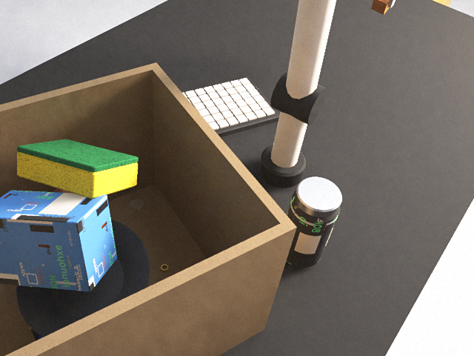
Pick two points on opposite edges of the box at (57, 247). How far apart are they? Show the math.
Actual span ≈ 9.6 cm
Opposite edges: (55, 288), (60, 193)
Span in the image = √((60 − 55)² + (288 − 193)²) = 95 px
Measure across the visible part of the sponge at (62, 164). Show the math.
Actual span ≈ 13.0 cm
Opposite edges: (17, 153), (135, 183)
Span in the image = √((135 − 17)² + (183 − 153)²) = 122 px
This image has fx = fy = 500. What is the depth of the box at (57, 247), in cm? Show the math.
Distance = focal length × actual span ÷ span in the image = 500 × 9.6 ÷ 95 = 50.5 cm
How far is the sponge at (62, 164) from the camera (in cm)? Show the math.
Distance = focal length × actual span ÷ span in the image = 500 × 13.0 ÷ 122 = 53.3 cm
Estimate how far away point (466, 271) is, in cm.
188.8
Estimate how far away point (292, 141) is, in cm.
76.3
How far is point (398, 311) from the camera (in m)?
0.69
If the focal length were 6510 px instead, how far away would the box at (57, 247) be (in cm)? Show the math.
Distance = focal length × actual span ÷ span in the image = 6510 × 9.6 ÷ 95 = 657.9 cm
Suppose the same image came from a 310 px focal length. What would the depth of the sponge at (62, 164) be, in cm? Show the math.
Distance = focal length × actual span ÷ span in the image = 310 × 13.0 ÷ 122 = 33.0 cm
